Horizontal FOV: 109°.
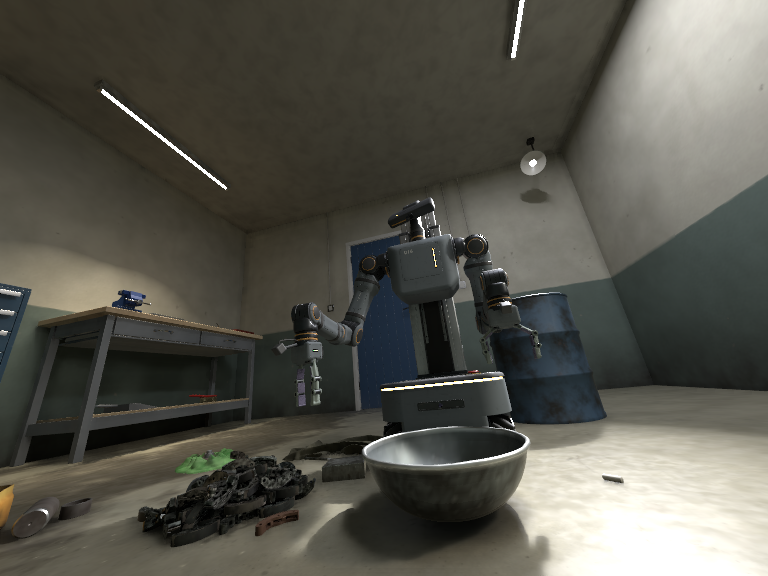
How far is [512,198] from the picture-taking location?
3.200 meters

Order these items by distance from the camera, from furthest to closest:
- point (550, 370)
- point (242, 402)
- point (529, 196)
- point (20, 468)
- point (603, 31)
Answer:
point (529, 196), point (242, 402), point (603, 31), point (20, 468), point (550, 370)

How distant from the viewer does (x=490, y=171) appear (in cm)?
337.9

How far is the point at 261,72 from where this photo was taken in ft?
6.928

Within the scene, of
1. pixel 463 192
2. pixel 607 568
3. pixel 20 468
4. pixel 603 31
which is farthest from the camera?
pixel 463 192

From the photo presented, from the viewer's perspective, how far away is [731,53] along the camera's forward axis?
1.361 metres

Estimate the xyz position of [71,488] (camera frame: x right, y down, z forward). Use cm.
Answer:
(-115.4, 74.0, 100.9)

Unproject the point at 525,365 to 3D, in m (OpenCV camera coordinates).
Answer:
(0.694, 0.380, 1.340)

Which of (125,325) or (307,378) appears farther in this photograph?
(307,378)

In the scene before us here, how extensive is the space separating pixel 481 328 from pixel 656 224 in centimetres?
200.5

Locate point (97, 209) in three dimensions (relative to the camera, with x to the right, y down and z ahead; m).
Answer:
(-2.483, -0.680, 2.369)

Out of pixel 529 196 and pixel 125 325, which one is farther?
pixel 529 196

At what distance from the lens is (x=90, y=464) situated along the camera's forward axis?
1452 millimetres

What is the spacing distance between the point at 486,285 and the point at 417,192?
3065mm

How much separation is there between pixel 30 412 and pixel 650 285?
4.486 metres

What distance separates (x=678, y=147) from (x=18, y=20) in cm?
421.6

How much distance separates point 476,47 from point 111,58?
2.652 metres

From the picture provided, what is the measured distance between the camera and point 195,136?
256.3cm

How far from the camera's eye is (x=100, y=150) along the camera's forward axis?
2472 millimetres

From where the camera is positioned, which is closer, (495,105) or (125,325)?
(125,325)

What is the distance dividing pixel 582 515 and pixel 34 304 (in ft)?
10.318

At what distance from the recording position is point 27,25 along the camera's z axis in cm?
172.8

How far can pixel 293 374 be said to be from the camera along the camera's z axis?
3285mm
